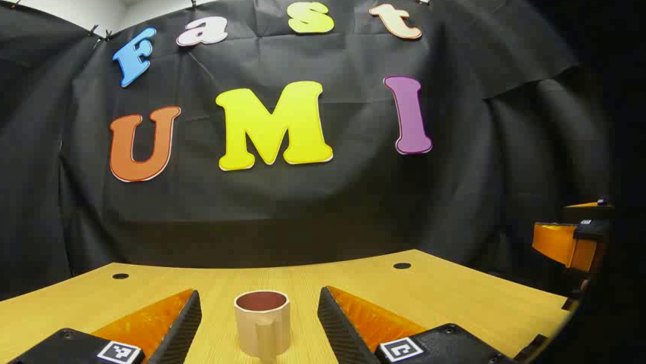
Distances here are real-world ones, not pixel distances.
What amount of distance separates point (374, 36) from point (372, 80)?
0.906 feet

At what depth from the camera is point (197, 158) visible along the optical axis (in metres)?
0.68

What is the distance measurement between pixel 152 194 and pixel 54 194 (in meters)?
0.42

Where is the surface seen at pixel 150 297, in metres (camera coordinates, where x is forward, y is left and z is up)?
(0.370, 0.361, -0.292)

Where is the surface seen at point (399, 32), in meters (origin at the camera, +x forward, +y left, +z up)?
(0.840, -0.389, 0.736)

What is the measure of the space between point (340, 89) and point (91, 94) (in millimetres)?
1002

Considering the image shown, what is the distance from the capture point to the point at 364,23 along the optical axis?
0.86m

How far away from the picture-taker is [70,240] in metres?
0.49

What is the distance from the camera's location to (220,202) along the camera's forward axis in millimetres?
680

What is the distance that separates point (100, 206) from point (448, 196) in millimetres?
1219

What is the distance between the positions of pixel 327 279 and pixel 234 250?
310 millimetres

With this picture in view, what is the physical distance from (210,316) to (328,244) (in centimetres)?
46.8

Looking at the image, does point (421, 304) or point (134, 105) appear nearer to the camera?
point (421, 304)

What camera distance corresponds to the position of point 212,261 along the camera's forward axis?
662 millimetres

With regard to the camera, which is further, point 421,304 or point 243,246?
point 243,246

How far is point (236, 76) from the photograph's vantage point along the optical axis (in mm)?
737

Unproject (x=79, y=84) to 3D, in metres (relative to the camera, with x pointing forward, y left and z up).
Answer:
(0.547, 0.979, 0.521)

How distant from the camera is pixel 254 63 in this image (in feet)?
2.47

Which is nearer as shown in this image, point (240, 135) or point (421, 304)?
point (421, 304)

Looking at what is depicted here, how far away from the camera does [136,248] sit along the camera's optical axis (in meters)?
0.60

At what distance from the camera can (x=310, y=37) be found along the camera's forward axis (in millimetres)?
822
